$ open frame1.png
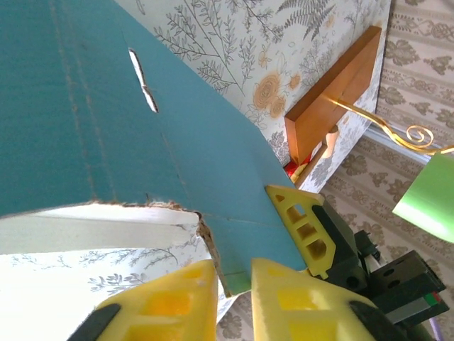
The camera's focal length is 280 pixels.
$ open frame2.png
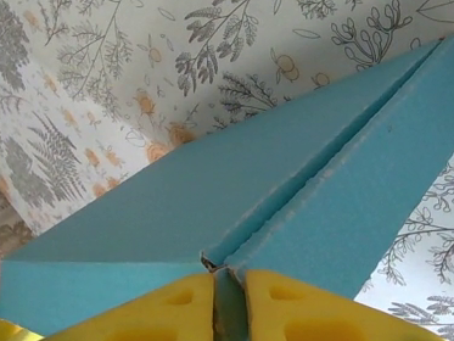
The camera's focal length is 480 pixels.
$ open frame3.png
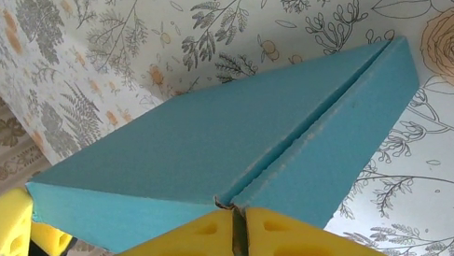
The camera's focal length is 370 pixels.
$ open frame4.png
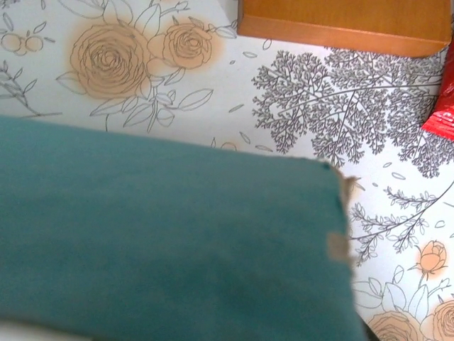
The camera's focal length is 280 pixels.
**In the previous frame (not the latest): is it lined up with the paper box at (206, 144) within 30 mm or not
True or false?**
True

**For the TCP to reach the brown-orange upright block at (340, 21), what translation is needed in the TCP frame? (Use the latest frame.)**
Right 59 mm; up 82 mm; forward 96 mm

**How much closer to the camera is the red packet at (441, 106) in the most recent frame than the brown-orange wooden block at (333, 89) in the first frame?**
245 mm

